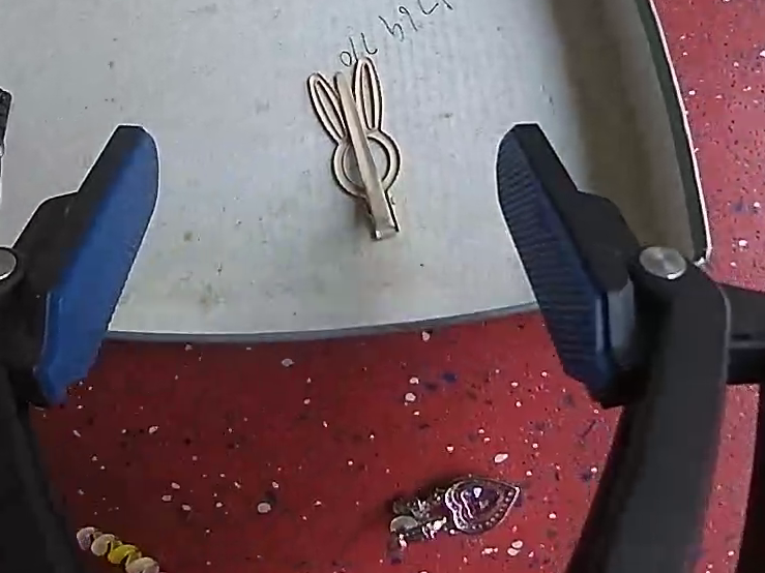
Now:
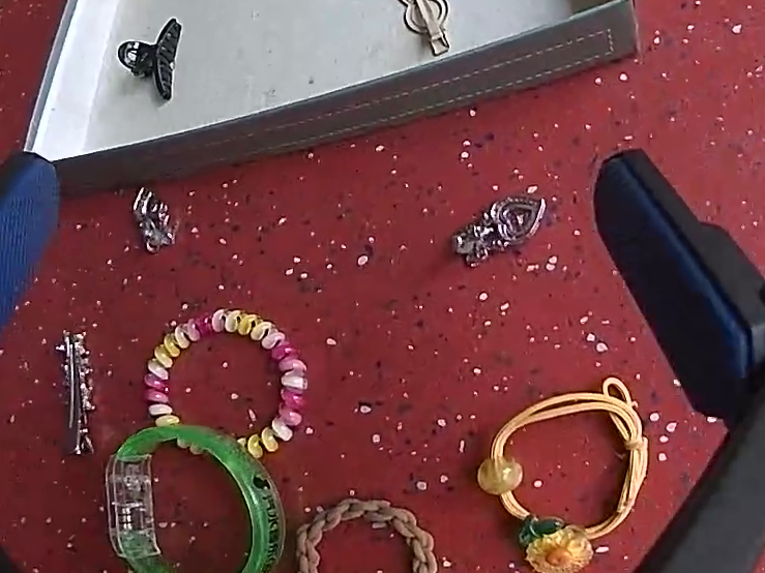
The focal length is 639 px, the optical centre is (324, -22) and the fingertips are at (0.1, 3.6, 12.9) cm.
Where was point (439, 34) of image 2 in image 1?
[383, 207]
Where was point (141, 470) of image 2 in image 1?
out of view
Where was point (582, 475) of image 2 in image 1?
out of view
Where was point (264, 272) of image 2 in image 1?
[134, 489]
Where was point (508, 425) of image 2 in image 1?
out of view
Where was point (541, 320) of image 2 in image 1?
out of view
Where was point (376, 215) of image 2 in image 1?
[281, 455]
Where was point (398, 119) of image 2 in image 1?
[316, 331]
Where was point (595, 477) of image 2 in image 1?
out of view
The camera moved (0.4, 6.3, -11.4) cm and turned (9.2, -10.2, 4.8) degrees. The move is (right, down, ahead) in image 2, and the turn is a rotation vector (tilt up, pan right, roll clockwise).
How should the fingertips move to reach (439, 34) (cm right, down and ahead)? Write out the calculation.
Same point in image 1: (383, 207)
Lens distortion: small
With the camera's turn undone = (383, 207) rotated by (-9.2, 10.2, -4.8) degrees = (536, 331)
Parallax in y = 331 - 34 = 297 px
Pixels from centre = 331 - (-22) = 353 px
Depth = (focal length * move down - pixels from centre * move ahead) / parallax = (639 * 6.3 - 353 * (-11.4)) / 297 = (4025.7 - (-4024.2)) / 297 = 8049.9 / 297 = 27.1 cm
Right of the camera = (x - centre x) * depth / focal length = (439 - 324) * 27.1 / 639 = 4.9 cm
Down from the camera = (y - centre y) * depth / focal length = (34 - (-22)) * 27.1 / 639 = 2.4 cm
From the fingertips = (right, down, depth) - fingertips = (4.9, 2.4, 27.1) - (0.1, 3.6, 12.9) = (4.8, -1.2, 14.2) cm
If I closed now, would that point be between the fingertips? no
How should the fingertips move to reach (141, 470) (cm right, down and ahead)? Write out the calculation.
Same point in image 1: out of view, so can't triangulate
Estimated depth ~ 18.3 cm
Right of the camera ~ -7.0 cm
Down from the camera ~ 18.9 cm
From the fingertips = (right, down, depth) - fingertips = (-7.0, 18.9, 18.3) - (0.1, 3.6, 12.9) = (-7.1, 15.3, 5.4) cm
If I closed now, would that point be between the fingertips? no
